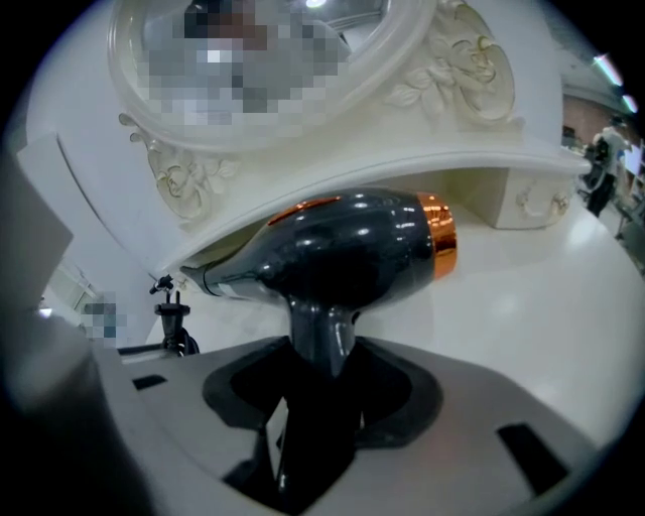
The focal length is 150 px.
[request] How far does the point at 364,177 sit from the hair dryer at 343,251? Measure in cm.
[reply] Approximately 6.6 cm
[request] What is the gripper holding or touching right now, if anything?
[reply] The gripper's dark jaws appear to be at the handle of a dark hair dryer with copper-coloured trim.
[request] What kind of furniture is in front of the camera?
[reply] It is a white vanity-style table with a mirror framed by carved floral decorations.
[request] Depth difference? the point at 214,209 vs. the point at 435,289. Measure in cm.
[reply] Approximately 13.2 cm
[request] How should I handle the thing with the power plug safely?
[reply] Hold it by its handle, keep it away from water, and avoid pulling on its cord.
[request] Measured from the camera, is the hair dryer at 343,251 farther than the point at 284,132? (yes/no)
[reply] No
